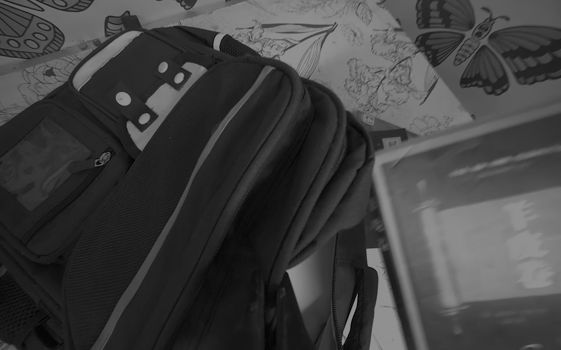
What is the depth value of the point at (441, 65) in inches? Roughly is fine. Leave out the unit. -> 19
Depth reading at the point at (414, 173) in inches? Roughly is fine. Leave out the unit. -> 5
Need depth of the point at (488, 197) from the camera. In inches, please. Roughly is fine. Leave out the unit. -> 5
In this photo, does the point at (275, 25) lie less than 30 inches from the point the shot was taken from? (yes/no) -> yes
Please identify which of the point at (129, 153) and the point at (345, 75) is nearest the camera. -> point at (129, 153)
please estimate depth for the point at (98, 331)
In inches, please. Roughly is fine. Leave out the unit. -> 6
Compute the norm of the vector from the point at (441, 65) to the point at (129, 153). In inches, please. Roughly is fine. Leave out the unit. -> 27
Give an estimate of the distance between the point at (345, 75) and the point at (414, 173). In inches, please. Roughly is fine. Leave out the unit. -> 14
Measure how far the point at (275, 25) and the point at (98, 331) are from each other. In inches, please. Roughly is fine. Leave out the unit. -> 20
